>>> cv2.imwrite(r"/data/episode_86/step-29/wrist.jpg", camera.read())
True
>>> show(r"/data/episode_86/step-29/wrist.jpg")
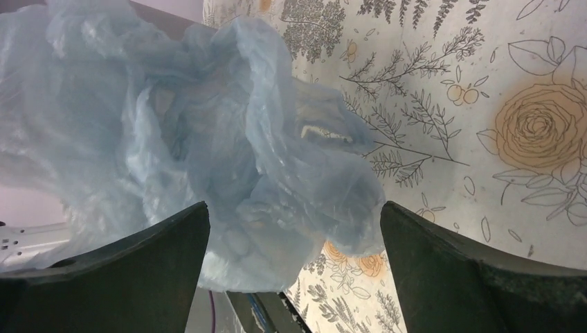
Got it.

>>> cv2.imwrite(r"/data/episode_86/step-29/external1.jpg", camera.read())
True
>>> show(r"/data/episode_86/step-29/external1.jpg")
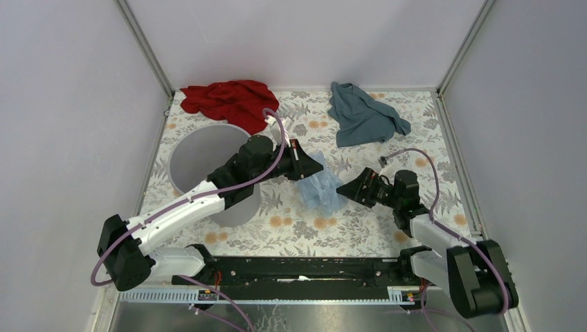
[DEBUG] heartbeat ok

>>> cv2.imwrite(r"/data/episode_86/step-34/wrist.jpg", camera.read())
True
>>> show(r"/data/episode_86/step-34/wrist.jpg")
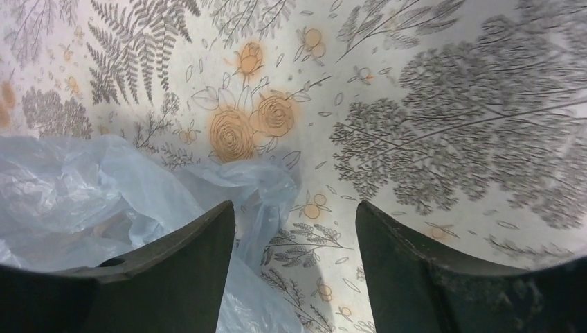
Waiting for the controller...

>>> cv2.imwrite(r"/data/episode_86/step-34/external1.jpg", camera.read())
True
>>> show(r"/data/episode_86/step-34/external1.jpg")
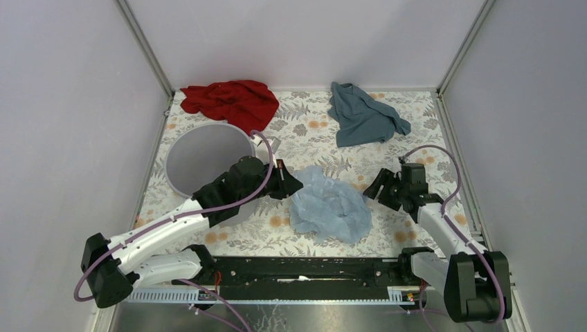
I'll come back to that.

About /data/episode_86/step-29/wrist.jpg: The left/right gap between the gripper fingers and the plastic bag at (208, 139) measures 5.2 centimetres to the left.
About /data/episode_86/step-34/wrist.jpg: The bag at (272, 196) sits 5.5 centimetres from the gripper's fingertips.
